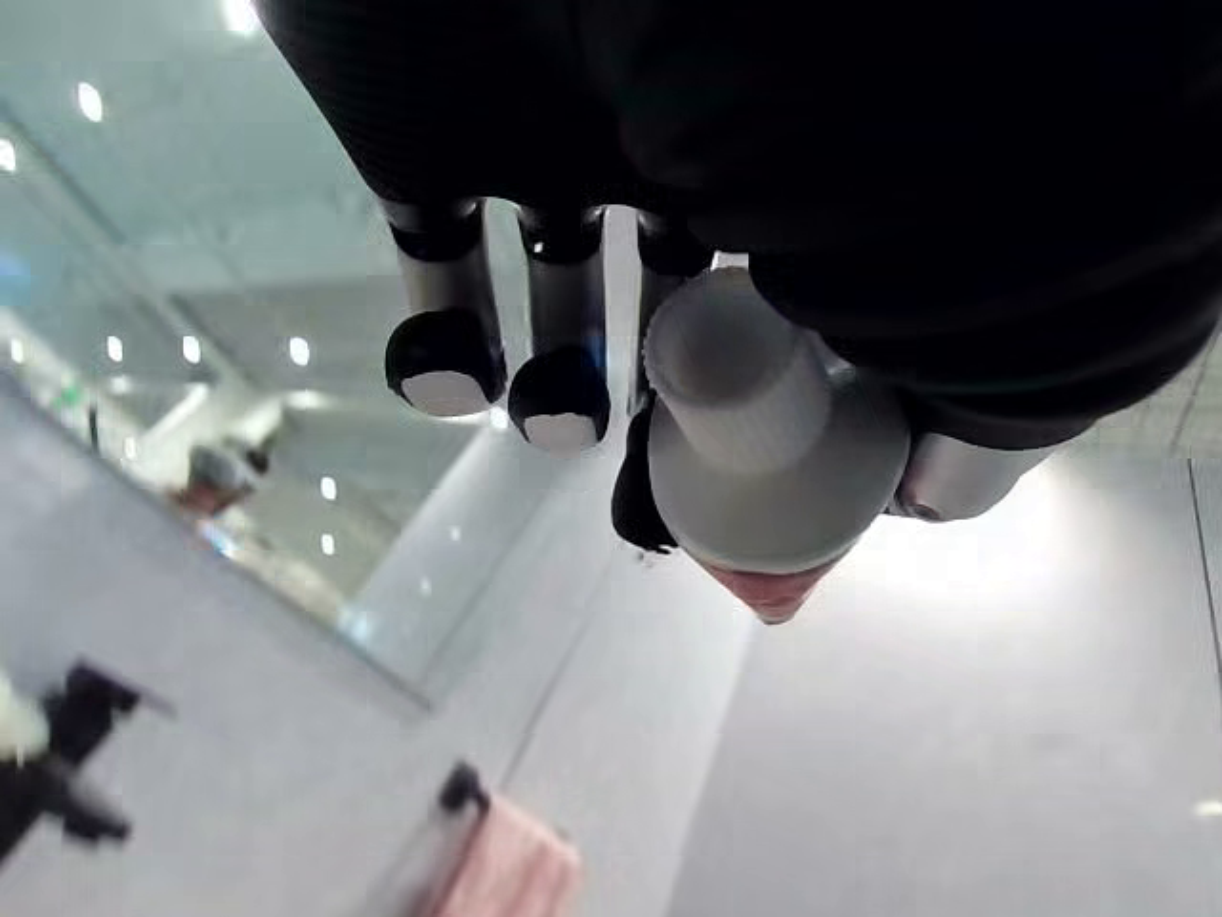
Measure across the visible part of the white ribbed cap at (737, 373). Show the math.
Physical size ~ 3.3 cm
Edge pixels: (682, 287), (795, 461)
Size in pixels = sqrt((795 - 682)**2 + (461 - 287)**2) = 207 px
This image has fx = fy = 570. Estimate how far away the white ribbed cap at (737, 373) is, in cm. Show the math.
Depth = focal length * physical size / size in pixels = 570 * 3.3 / 207 = 9.1 cm
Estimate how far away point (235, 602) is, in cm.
52.4
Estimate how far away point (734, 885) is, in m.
1.098
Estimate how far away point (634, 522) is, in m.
0.124
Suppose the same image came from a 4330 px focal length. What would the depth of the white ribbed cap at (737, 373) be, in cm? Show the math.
Depth = focal length * physical size / size in pixels = 4330 * 3.3 / 207 = 69.0 cm
